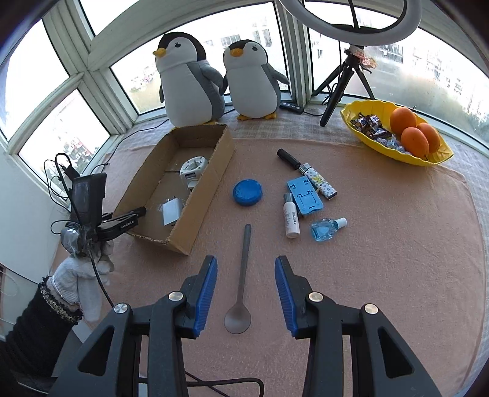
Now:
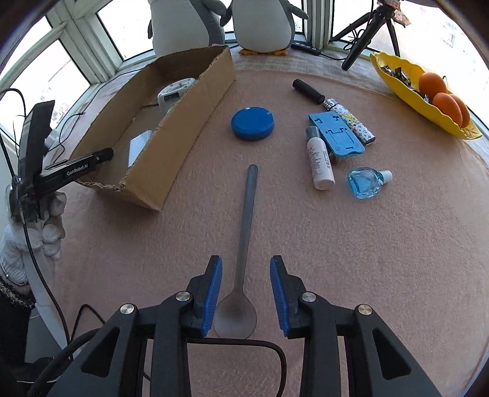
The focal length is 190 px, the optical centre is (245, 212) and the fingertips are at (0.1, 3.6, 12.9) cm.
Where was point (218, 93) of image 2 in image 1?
[223, 167]
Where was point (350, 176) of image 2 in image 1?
[311, 227]
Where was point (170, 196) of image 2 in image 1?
[195, 245]
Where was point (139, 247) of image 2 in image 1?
[175, 279]
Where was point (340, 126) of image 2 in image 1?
[307, 189]
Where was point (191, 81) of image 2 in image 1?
[202, 161]
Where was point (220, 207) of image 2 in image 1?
[228, 252]
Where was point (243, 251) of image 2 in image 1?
[242, 278]
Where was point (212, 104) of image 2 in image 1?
[219, 177]
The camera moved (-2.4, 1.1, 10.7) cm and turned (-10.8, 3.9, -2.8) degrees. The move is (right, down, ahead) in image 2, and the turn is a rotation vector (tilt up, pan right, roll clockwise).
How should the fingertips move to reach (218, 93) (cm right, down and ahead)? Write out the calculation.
Match in image 1: (223, 167)
Lens distortion: too large to triangulate
Estimated depth ~ 22.4 cm
Right of the camera ~ -3.7 cm
Down from the camera ~ -16.5 cm
From the fingertips = (right, down, depth) - fingertips = (-3.7, -16.5, 22.4) - (0.1, 3.6, 12.9) = (-3.8, -20.1, 9.5) cm
Between the fingers? no
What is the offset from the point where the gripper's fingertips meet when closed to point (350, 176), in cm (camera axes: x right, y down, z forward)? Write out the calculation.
Match in image 1: (311, 227)
Lens distortion: too large to triangulate
Estimated depth ~ 16.2 cm
Right of the camera ~ 10.2 cm
Down from the camera ~ -3.5 cm
From the fingertips = (right, down, depth) - fingertips = (10.2, -3.5, 16.2) - (0.1, 3.6, 12.9) = (10.1, -7.1, 3.3) cm
Between the fingers? no
